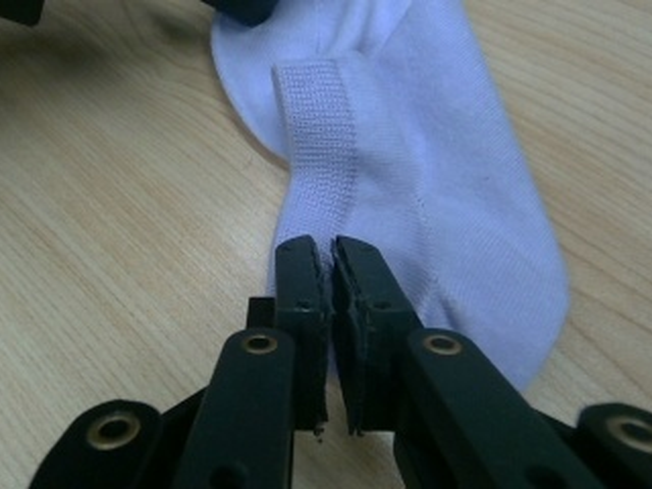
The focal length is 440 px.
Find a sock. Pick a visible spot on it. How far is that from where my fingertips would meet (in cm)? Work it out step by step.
Where the fingertips would meet: at (319, 270), depth ≈ 11.2 cm
Sock: at (359, 86), depth ≈ 9.8 cm
Ahead = object depth − fingertip depth = 9.8 − 11.2 = -1.4 cm
Right of the fingertips ≈ 0.8 cm
Down from the fingertips ≈ -4.2 cm
Straight-line distance = √(ahead² + right² + down²) = √((-1.4)² + 0.8² + (-4.2)²) = 4.5 cm
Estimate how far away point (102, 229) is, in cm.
12.5
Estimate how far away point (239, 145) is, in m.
0.134
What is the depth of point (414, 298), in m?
0.092
